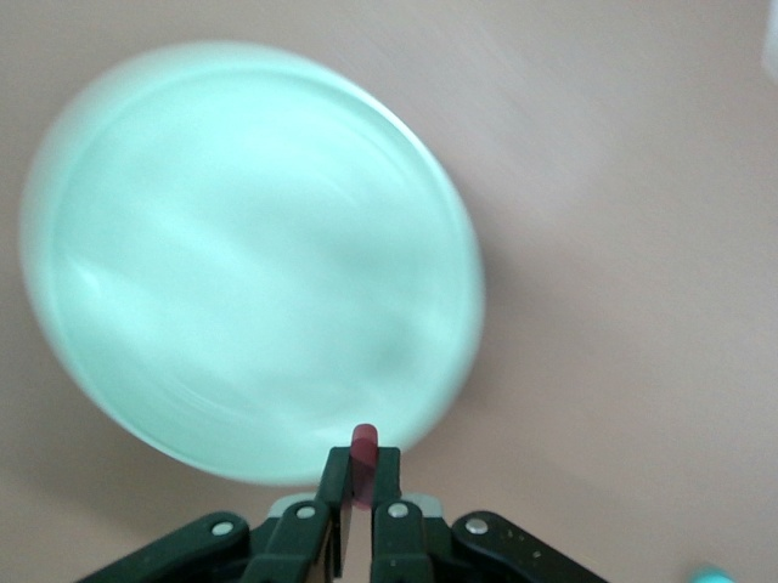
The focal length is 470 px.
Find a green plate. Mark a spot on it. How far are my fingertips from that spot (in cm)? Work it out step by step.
Where the fingertips would meet: at (363, 474), depth ≈ 16.4 cm
Green plate: at (243, 255), depth ≈ 22.3 cm
Ahead = object depth − fingertip depth = 22.3 − 16.4 = 5.9 cm
Right of the fingertips ≈ -6.0 cm
Down from the fingertips ≈ -8.2 cm
Total distance = √(ahead² + right² + down²) = √(5.9² + (-6.0)² + (-8.2)²) = 11.7 cm
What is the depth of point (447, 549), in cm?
10.9
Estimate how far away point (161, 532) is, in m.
0.284
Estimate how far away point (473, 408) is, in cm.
25.1
